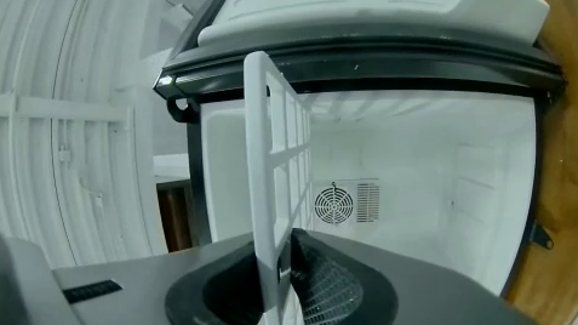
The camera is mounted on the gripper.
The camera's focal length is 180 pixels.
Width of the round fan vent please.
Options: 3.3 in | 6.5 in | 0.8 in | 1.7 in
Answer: 3.3 in
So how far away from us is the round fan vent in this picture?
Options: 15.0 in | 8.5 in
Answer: 15.0 in
